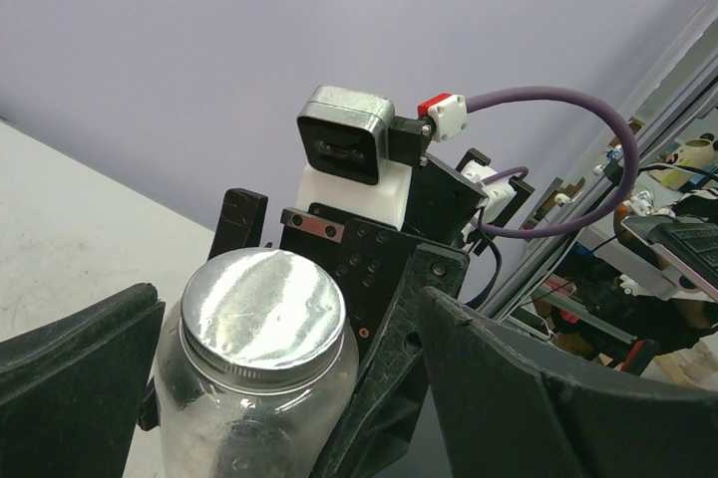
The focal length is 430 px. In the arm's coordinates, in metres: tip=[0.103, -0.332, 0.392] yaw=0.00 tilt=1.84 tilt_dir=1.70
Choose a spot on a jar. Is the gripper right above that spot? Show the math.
Jar: pixel (257, 354)
Going straight down, the gripper lands at: (285, 293)
Offset right in the image ≈ -0.008 m
Offset up in the image ≈ -0.032 m
Image right, in the arm's axes = (cos(yaw), sin(yaw)) = (cos(0.00), sin(0.00)) = (1.000, 0.000)
Image up, in the arm's axes = (-sin(yaw), cos(yaw)) = (0.000, 1.000)
Move = offset right × image right + offset up × image up = -0.008 × (1.000, 0.000) + (-0.032) × (0.000, 1.000) = (-0.008, -0.032) m
New position = tip + move = (0.103, -0.332) + (-0.008, -0.032) = (0.095, -0.364) m
Length of the move = √((-0.008)² + (-0.032)²) = 0.033 m
Lined up (within 0.02 m)? 0.033 ≥ 0.02, so no
